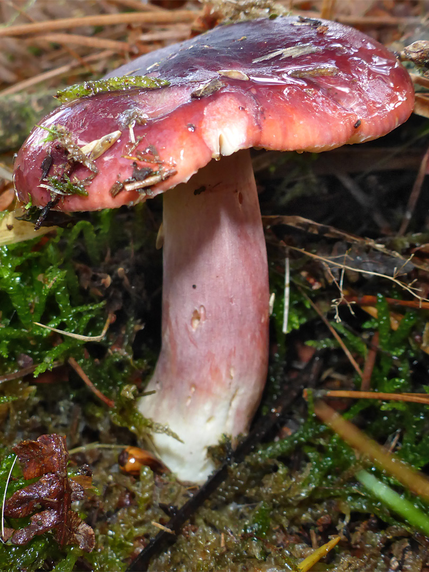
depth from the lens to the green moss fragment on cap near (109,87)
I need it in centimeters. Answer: 10.3
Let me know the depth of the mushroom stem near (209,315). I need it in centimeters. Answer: 12.2
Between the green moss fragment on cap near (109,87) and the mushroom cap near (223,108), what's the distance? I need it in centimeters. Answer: 2.6
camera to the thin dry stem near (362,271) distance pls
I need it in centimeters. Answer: 13.1
